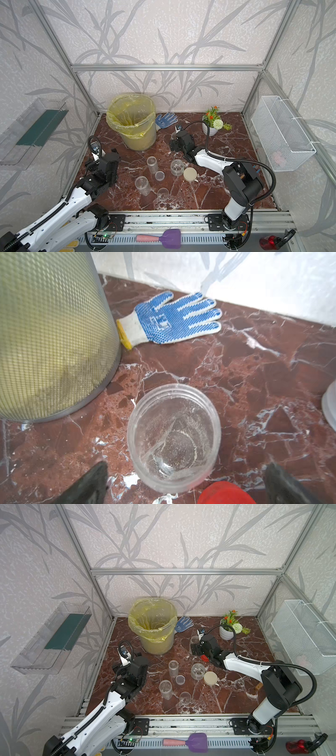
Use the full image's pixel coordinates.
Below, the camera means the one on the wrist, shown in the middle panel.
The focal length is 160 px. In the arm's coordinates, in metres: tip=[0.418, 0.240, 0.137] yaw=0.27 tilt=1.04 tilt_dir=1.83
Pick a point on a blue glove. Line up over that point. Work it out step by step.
Blue glove: at (172, 319)
Where the gripper would land: (184, 479)
Error right in the image: about -0.028 m
Error up in the image: about 0.268 m
Image right, in the arm's axes = (cos(yaw), sin(yaw)) = (cos(0.27), sin(0.27)) = (0.964, 0.267)
Image up, in the arm's axes = (-sin(yaw), cos(yaw)) = (-0.267, 0.964)
Move = error right * image right + error up * image up = -0.028 * (0.964, 0.267) + 0.268 * (-0.267, 0.964) = (-0.099, 0.251) m
Target = tip + move = (0.418, 0.240) + (-0.099, 0.251) = (0.319, 0.491) m
Distance to move = sqrt((-0.099)^2 + 0.251^2) = 0.270 m
Lined up already (within 0.02 m)? 0.270 >= 0.02, so no
